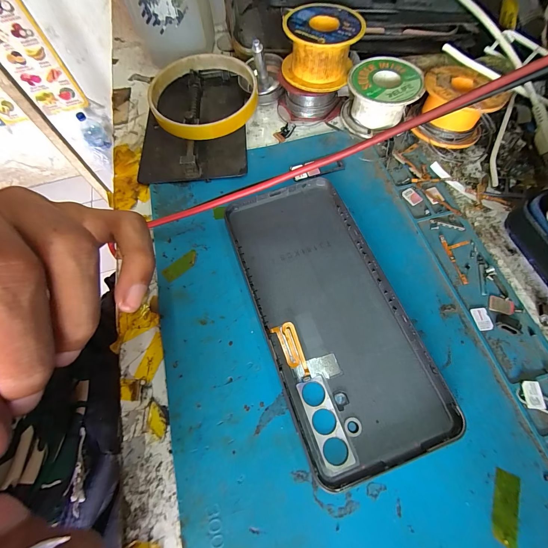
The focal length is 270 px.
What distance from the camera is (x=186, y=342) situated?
0.494 feet

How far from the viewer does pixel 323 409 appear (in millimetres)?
135

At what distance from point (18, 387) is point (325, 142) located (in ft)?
0.718

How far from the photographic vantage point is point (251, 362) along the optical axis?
14.6 centimetres

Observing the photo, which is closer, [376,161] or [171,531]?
[171,531]

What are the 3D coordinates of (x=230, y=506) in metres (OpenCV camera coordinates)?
(-0.019, 0.103, 0.121)

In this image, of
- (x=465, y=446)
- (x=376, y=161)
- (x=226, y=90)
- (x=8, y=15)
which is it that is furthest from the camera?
(x=8, y=15)

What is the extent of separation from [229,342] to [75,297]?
0.081m

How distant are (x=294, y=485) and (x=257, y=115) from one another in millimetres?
251

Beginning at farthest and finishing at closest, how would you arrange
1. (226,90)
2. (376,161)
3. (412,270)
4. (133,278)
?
(226,90)
(376,161)
(412,270)
(133,278)

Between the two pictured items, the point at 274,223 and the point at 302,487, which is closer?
the point at 302,487

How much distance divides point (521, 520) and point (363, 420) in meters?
0.072

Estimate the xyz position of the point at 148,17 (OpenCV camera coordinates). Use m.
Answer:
(-0.100, -0.204, 0.219)

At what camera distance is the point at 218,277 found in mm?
167

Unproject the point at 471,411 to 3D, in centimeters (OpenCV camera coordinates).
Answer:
(9.6, 6.6, 13.3)

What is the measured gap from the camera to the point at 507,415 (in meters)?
0.133

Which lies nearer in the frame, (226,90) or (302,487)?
(302,487)

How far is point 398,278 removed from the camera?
16.0 centimetres

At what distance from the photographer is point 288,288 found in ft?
0.529

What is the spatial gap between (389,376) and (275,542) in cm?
8.8

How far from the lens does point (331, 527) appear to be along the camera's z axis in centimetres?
11.7

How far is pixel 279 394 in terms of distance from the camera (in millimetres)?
140

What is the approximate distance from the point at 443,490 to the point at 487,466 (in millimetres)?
24
